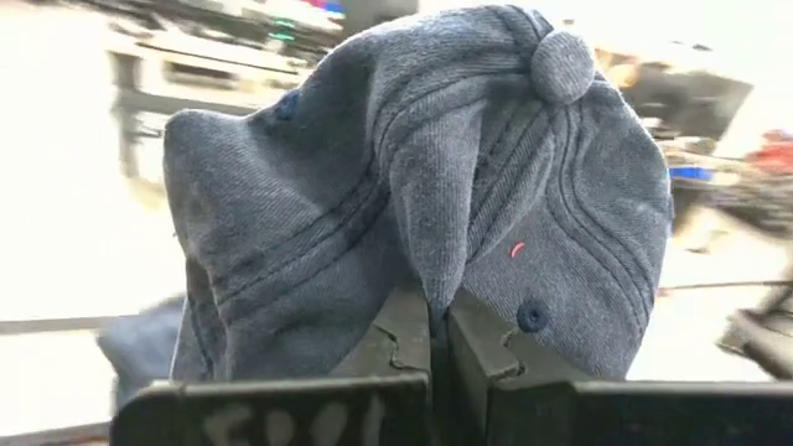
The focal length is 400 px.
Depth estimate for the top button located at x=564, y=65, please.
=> About 10.6 cm.
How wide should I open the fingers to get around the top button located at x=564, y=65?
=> About 1.9 cm.
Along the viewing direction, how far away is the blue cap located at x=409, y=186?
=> About 10.1 cm.
